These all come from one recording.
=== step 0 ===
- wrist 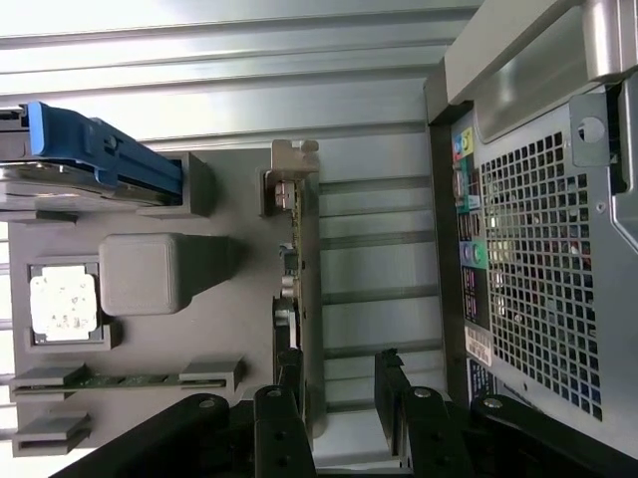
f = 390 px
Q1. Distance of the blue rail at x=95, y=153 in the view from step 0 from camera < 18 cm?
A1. Yes.

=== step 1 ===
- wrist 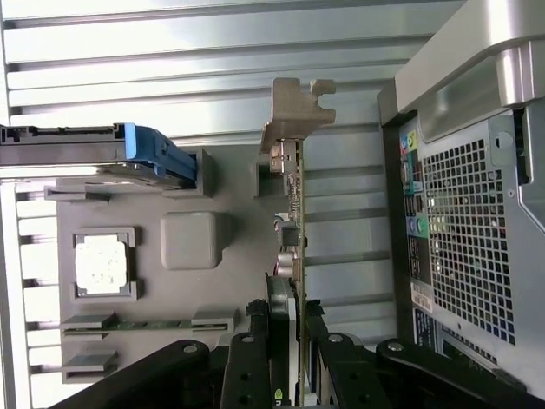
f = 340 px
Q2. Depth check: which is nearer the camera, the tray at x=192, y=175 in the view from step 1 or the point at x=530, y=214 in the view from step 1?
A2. The nearer to the camera, of the tray at x=192, y=175 in the view from step 1 and the point at x=530, y=214 in the view from step 1, is the point at x=530, y=214 in the view from step 1.

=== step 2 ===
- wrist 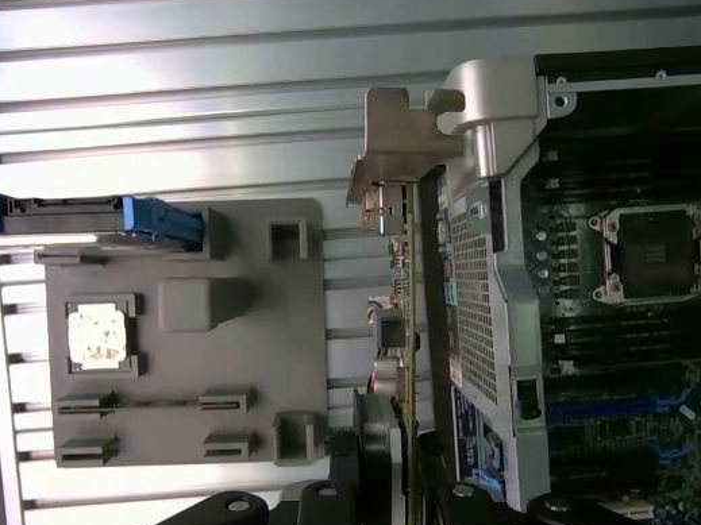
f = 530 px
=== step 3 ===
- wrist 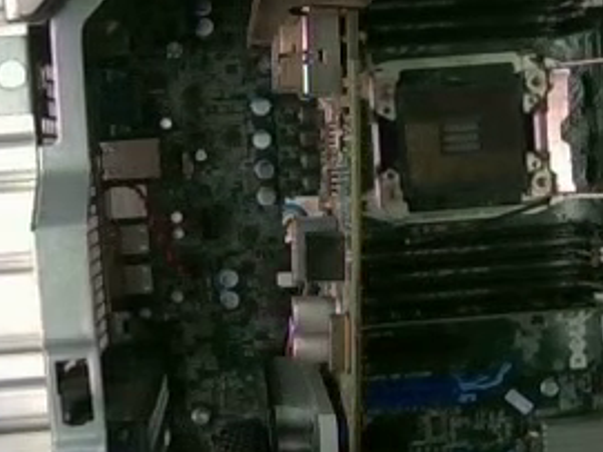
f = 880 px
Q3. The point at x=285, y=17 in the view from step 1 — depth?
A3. The image puts the point at x=285, y=17 in the view from step 1 at a depth of 32.1 cm.

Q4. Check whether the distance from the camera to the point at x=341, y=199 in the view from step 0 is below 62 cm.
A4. Yes.

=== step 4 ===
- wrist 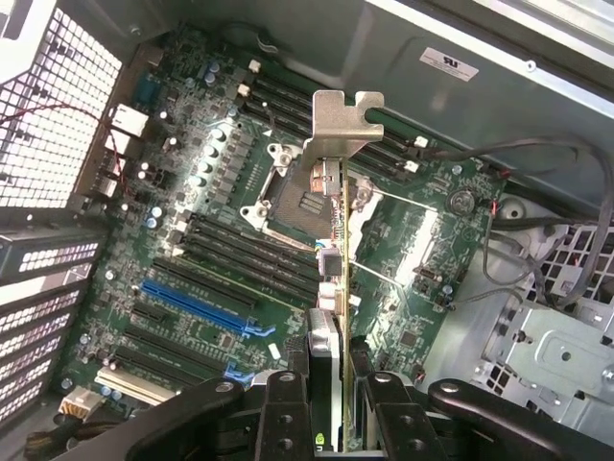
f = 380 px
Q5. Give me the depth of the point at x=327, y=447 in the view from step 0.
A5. The distance from the camera to the point at x=327, y=447 in the view from step 0 is 28.6 cm.

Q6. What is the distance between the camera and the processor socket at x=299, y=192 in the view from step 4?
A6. Relative to the camera, the processor socket at x=299, y=192 in the view from step 4 sits at a depth of 30.9 cm.

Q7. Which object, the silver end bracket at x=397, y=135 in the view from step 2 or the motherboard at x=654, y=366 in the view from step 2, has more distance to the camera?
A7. Comparing the motherboard at x=654, y=366 in the view from step 2 and the silver end bracket at x=397, y=135 in the view from step 2, the more distant object is the motherboard.

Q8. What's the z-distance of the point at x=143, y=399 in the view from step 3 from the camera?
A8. From where the picture was taken, the point at x=143, y=399 in the view from step 3 is about 33.2 cm away.

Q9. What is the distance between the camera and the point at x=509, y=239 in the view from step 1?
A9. Relative to the camera, the point at x=509, y=239 in the view from step 1 sits at a depth of 17.2 cm.

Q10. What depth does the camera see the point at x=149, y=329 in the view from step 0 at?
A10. From the lens, the point at x=149, y=329 in the view from step 0 is about 27.6 cm away.

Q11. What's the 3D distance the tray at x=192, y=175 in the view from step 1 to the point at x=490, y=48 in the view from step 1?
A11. As the crow flies, the tray at x=192, y=175 in the view from step 1 to the point at x=490, y=48 in the view from step 1 is 20.0 cm.

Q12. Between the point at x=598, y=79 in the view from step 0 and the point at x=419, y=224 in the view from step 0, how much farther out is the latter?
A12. The camera's distance to the point at x=419, y=224 in the view from step 0 is greater than its distance to the point at x=598, y=79 in the view from step 0 by 15.6 cm.

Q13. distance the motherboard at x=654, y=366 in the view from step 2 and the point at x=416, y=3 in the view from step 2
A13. The point at x=416, y=3 in the view from step 2 lies at a distance from the motherboard at x=654, y=366 in the view from step 2 of about 34.3 cm.

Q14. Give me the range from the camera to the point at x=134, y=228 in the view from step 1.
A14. The range from the camera to the point at x=134, y=228 in the view from step 1 is 30.0 cm.

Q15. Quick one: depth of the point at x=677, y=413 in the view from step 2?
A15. Relative to the camera, the point at x=677, y=413 in the view from step 2 sits at a depth of 40.7 cm.

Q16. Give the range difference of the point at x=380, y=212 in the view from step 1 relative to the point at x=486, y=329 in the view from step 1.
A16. Relative to the point at x=486, y=329 in the view from step 1, the point at x=380, y=212 in the view from step 1 is further back by 12.0 cm.

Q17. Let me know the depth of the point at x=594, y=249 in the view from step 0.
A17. In camera coordinates, the point at x=594, y=249 in the view from step 0 has a depth of 13.9 cm.

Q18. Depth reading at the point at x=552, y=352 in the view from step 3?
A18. The camera sees the point at x=552, y=352 in the view from step 3 at a depth of 42.2 cm.

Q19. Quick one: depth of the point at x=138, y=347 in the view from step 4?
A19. The z-distance from the camera to the point at x=138, y=347 in the view from step 4 is 31.4 cm.

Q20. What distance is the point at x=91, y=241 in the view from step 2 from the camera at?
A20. The range from the camera to the point at x=91, y=241 in the view from step 2 is 28.4 cm.

